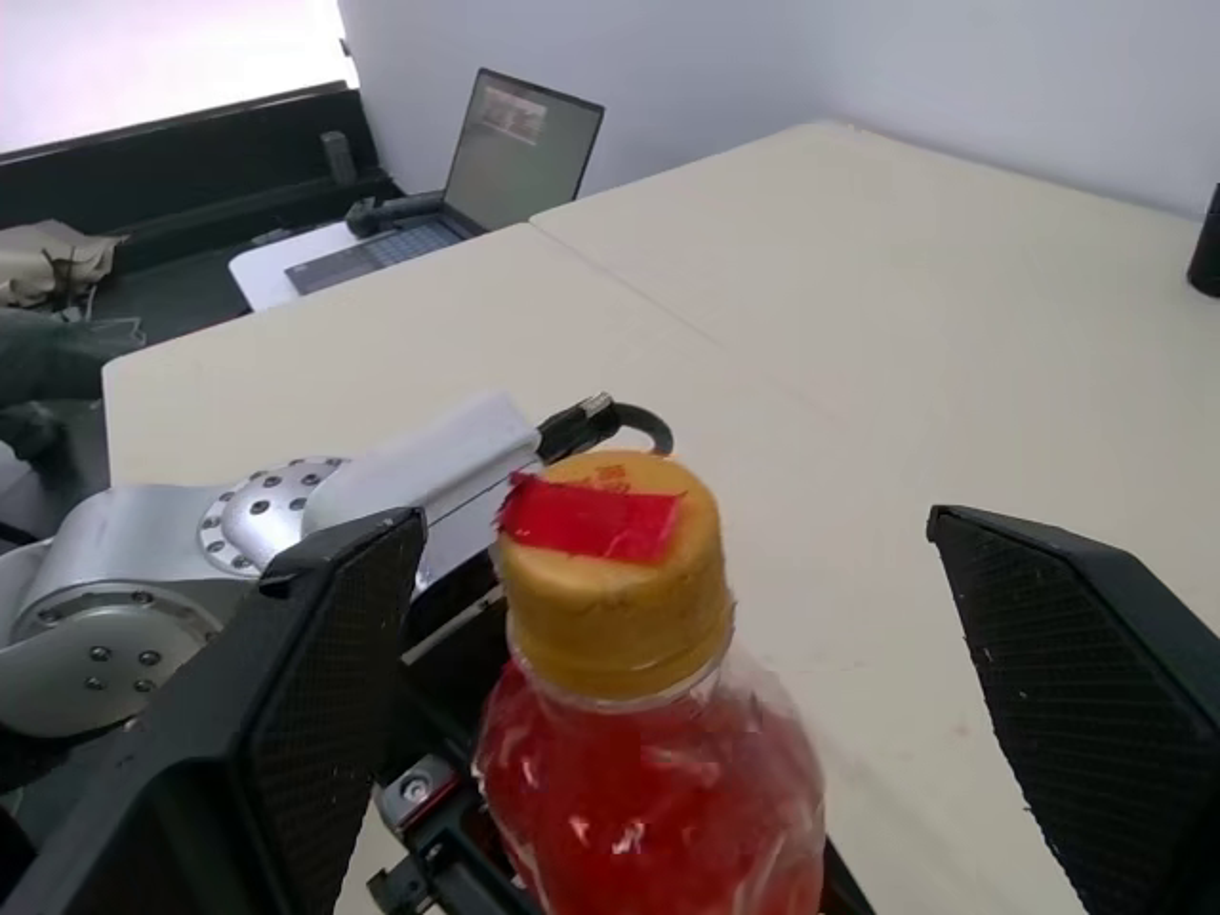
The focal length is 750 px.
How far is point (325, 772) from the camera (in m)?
0.069
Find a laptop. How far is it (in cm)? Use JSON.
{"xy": [527, 138], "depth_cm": 103.6}
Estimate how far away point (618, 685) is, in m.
0.090
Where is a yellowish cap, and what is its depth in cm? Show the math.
Location: (603, 628)
Opposite edges: (505, 592), (724, 558)
Apparent size = sqrt((724 - 505)^2 + (592 - 558)^2) = 222 px
Real size: about 2.7 cm
Distance from the camera = focal length * real size / apparent size = 750 * 2.7 / 222 = 9.1 cm
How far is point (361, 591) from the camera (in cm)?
8.1
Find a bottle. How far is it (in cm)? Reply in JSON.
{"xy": [645, 763], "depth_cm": 9.8}
